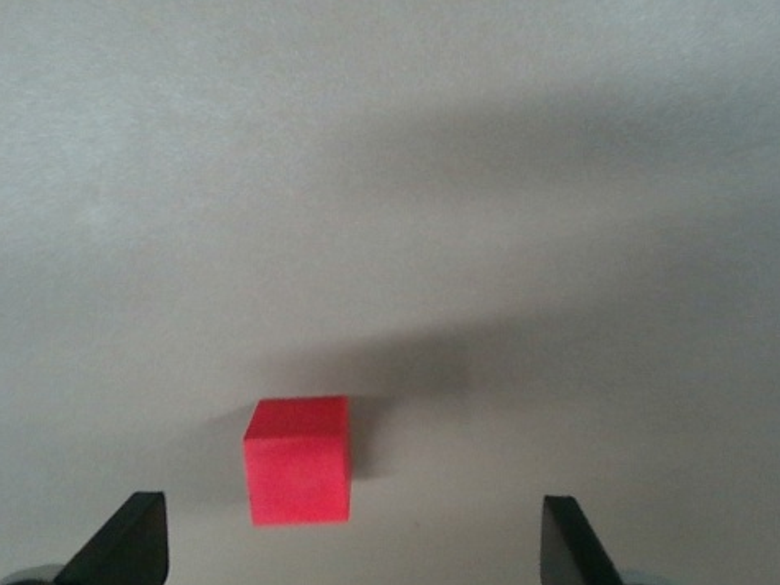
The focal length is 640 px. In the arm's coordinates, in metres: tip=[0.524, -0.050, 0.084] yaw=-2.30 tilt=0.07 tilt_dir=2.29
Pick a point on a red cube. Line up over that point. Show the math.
Red cube: pixel (298, 439)
Spot straight below the gripper: (370, 425)
Gap right in the picture: about -0.021 m
Gap up in the picture: about 0.010 m, after correcting for the viewing angle (in raw pixels, the point is below the landing spot)
Picture right, in the arm's axes = (cos(yaw), sin(yaw)) = (cos(-2.30), sin(-2.30)) = (-0.666, -0.746)
Picture up, in the arm's axes = (-sin(yaw), cos(yaw)) = (0.746, -0.666)
Move = gap right * picture right + gap up * picture up = -0.021 * (-0.666, -0.746) + 0.010 * (0.746, -0.666) = (0.021, 0.009) m
Target = tip + move = (0.524, -0.050) + (0.021, 0.009) = (0.545, -0.041) m
Length of the move = sqrt(0.021^2 + 0.009^2) = 0.023 m
Lined up already (within 0.02 m)? 0.023 >= 0.02, so no
